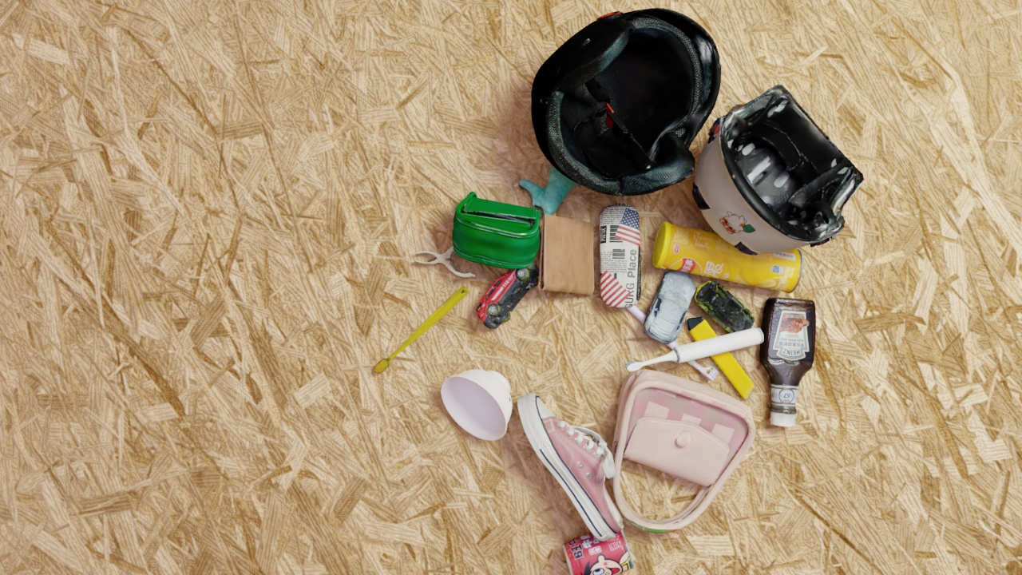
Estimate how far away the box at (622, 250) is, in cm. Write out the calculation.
Opposite edges: (619, 204), (619, 308)
Actual size parallel to the image plane ≈ 15.9 cm
Apparent size = 308 - 204 = 104 px
Focal length ≈ 730 px
Depth = focal length * actual size / apparent size = 730 * 15.9 / 104 = 111.6 cm
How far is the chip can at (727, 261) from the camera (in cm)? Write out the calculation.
Opposite edges: (654, 243), (801, 272)
Actual size parallel to the image plane ≈ 22.8 cm
Apparent size = sqrt((801 - 654)^2 + (272 - 243)^2) = 150 px
Depth = focal length * actual size / apparent size = 730 * 22.8 / 150 = 111.0 cm
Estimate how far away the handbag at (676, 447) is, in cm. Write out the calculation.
Opposite edges: (662, 371), (662, 532)
Actual size parallel to the image plane ≈ 24.1 cm
Apparent size = 532 - 371 = 161 px
Depth = focal length * actual size / apparent size = 730 * 24.1 / 161 = 109.3 cm
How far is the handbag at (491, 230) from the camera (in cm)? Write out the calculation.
Opposite edges: (453, 222), (540, 244)
Actual size parallel to the image plane ≈ 13.4 cm
Apparent size = sqrt((540 - 453)^2 + (244 - 222)^2) = 90 px
Depth = focal length * actual size / apparent size = 730 * 13.4 / 90 = 108.7 cm
